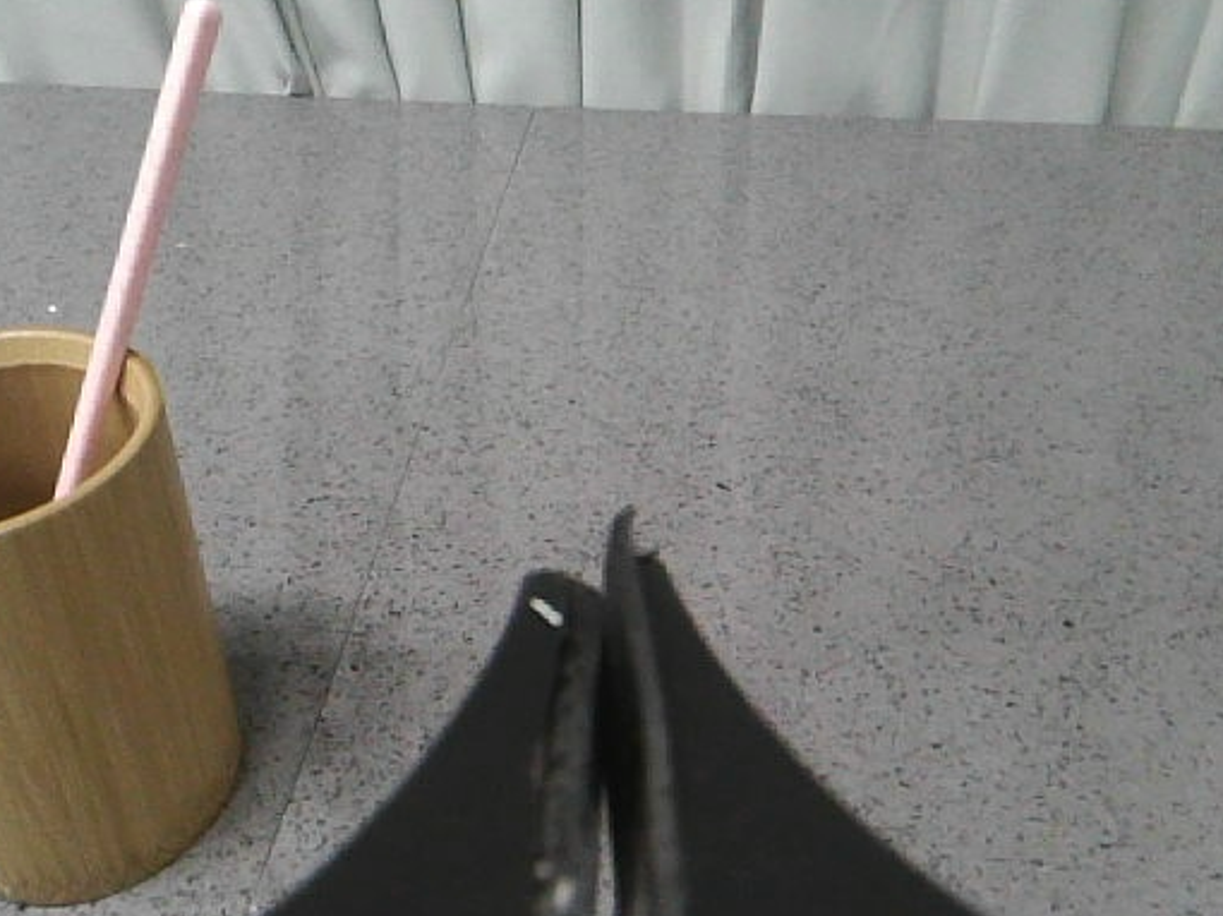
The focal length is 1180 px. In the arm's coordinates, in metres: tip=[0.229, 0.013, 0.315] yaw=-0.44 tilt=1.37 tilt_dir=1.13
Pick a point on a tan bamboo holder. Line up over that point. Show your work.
Tan bamboo holder: at (20, 617)
Spot straight below the gripper: below the picture
Gap right in the picture ≈ -0.129 m
Gap up in the picture ≈ 0.105 m
Picture right, in the arm's axes = (cos(yaw), sin(yaw)) = (cos(-0.44), sin(-0.44)) = (0.905, -0.426)
Picture up, in the arm's axes = (-sin(yaw), cos(yaw)) = (0.426, 0.905)
Move = gap right · picture right + gap up · picture up = -0.129 · (0.905, -0.426) + 0.105 · (0.426, 0.905) = (-0.072, 0.150) m
New position = tip + move = (0.229, 0.013) + (-0.072, 0.150) = (0.157, 0.163) m
Distance to move = √((-0.072)² + 0.150²) = 0.166 m
Lined up before moving (within 0.02 m)? 0.166 ≥ 0.02, so no
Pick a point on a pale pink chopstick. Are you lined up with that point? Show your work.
Pale pink chopstick: at (135, 240)
Spot straight below the gripper: below the picture
Gap right in the picture ≈ -0.109 m
Gap up in the picture ≈ 0.169 m
Picture right, in the arm's axes = (cos(yaw), sin(yaw)) = (cos(-0.44), sin(-0.44)) = (0.905, -0.426)
Picture up, in the arm's axes = (-sin(yaw), cos(yaw)) = (0.426, 0.905)
Move = gap right · picture right + gap up · picture up = -0.109 · (0.905, -0.426) + 0.169 · (0.426, 0.905) = (-0.027, 0.199) m
New position = tip + move = (0.229, 0.013) + (-0.027, 0.199) = (0.202, 0.212) m
Distance to move = √((-0.027)² + 0.199²) = 0.201 m
Lined up (within 0.02 m)? 0.201 ≥ 0.02, so no
